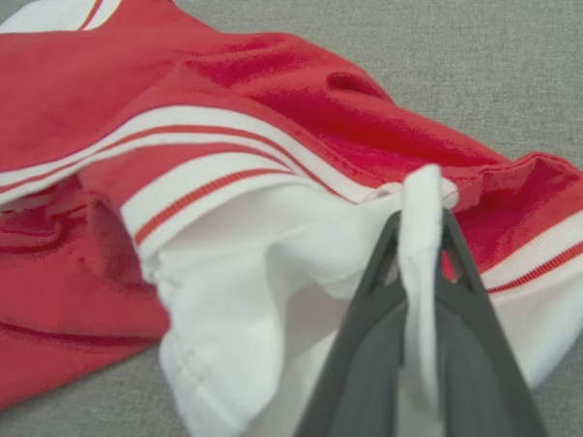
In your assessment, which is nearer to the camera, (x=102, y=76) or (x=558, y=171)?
(x=558, y=171)

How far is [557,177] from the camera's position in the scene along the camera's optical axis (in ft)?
0.420

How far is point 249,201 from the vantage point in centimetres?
11.3

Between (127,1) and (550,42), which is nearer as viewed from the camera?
(550,42)

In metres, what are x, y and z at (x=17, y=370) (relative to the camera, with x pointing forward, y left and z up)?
(0.179, 0.087, -0.049)

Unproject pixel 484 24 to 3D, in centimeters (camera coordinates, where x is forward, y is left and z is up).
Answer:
(20.9, -9.1, 9.3)

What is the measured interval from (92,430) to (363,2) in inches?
8.76

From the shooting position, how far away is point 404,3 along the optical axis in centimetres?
23.8

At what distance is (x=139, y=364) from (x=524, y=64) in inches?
7.41

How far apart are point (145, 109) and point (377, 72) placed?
111 mm

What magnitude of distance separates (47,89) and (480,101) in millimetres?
156

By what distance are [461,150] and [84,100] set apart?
0.120 m

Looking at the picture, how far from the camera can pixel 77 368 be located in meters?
0.178

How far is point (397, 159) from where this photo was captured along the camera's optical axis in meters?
0.151

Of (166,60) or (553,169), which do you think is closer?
(553,169)

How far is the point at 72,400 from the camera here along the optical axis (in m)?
0.179

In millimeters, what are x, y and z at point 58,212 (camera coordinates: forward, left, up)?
(176, 75, 3)

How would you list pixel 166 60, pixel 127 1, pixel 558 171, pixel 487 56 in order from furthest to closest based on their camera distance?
1. pixel 127 1
2. pixel 487 56
3. pixel 166 60
4. pixel 558 171

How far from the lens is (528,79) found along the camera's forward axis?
0.183 m

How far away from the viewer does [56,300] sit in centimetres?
17.4

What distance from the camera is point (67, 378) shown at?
0.179m

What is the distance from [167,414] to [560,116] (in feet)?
0.571

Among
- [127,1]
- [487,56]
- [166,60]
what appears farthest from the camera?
[127,1]
